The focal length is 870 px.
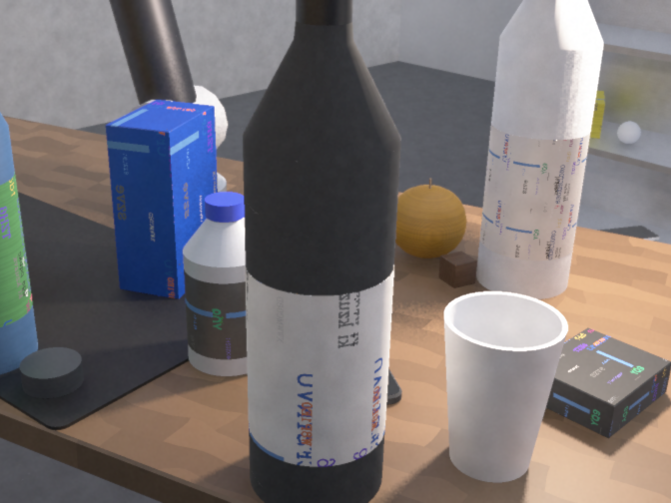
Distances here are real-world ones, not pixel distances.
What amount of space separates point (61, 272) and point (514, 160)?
1.442 ft

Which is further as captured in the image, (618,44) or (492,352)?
(618,44)

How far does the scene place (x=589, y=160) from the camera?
88.75 inches

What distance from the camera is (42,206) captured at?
1.00 metres

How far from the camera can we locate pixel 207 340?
26.42 inches

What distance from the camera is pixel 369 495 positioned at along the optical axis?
1.821ft

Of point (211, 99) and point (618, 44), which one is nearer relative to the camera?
point (211, 99)

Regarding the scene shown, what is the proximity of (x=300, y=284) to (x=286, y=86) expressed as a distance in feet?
0.35

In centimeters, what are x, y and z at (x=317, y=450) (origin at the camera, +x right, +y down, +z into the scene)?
(-1.1, 11.8, 52.0)

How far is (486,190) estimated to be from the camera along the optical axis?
0.82m

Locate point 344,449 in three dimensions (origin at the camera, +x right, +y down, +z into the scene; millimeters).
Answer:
(6, 119, 524)

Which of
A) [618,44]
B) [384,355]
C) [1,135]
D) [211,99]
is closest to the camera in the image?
[384,355]

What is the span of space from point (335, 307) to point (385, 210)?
61 millimetres

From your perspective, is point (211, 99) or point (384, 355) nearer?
point (384, 355)

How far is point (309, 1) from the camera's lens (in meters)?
0.44

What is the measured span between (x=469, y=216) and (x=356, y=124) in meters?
0.57

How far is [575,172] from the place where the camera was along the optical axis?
0.78m

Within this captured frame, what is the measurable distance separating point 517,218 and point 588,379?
0.20 metres

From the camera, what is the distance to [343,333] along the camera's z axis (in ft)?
1.61

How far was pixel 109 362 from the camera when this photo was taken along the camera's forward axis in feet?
2.28

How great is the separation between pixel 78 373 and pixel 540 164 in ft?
1.39

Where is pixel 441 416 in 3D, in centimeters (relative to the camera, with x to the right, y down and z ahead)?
(7.8, 12.2, 64.4)

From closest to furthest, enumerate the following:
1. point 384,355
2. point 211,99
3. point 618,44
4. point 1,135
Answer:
1. point 384,355
2. point 1,135
3. point 211,99
4. point 618,44
